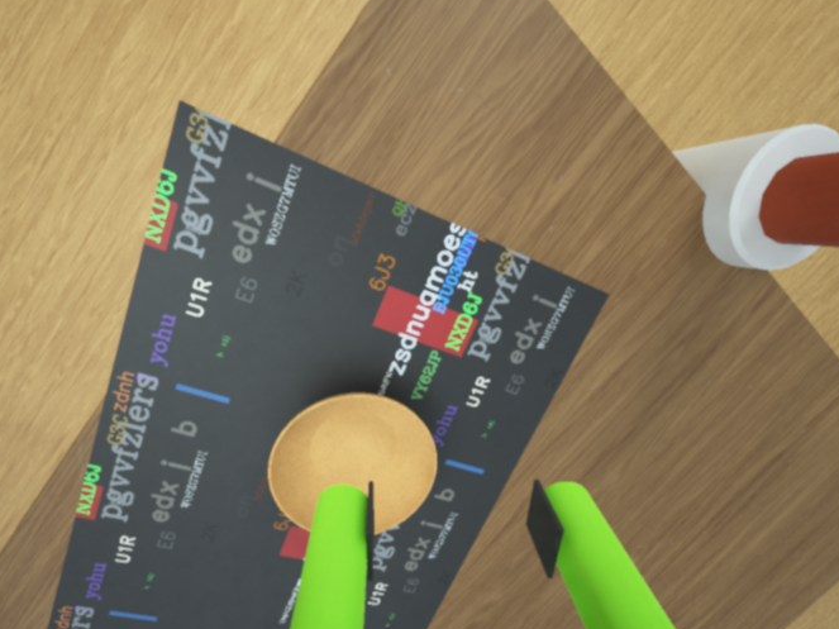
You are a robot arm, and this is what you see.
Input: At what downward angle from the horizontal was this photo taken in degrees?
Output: 71
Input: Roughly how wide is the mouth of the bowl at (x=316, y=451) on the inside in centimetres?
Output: 10.5
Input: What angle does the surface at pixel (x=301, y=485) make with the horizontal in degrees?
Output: 38
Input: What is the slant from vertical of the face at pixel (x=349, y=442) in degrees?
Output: 90
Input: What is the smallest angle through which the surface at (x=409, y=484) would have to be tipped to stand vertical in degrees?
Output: 45
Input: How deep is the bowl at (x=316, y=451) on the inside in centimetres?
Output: 2.4
